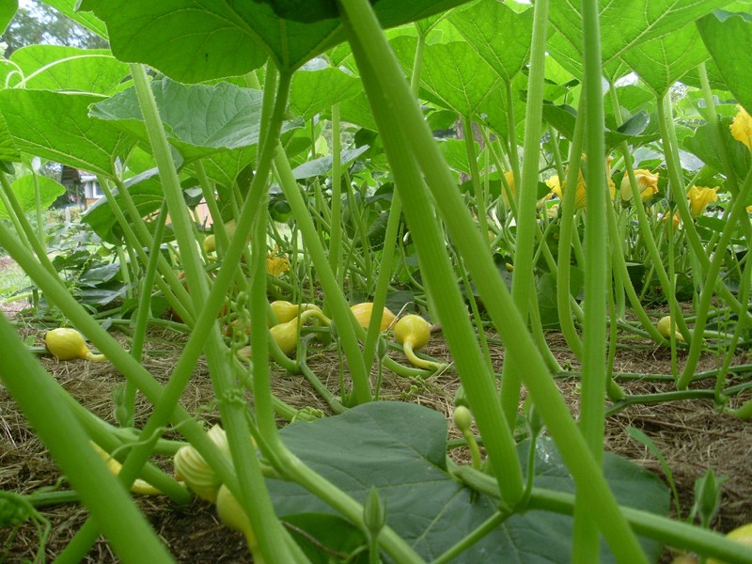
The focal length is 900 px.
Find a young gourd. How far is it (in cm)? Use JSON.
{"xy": [200, 467], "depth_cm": 73.7}
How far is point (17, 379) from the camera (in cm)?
46.7
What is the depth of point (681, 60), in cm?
105.1
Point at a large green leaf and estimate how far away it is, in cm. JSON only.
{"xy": [193, 116], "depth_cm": 93.0}
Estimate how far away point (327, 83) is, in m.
1.069
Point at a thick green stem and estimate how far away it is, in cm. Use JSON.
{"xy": [446, 288], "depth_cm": 56.4}
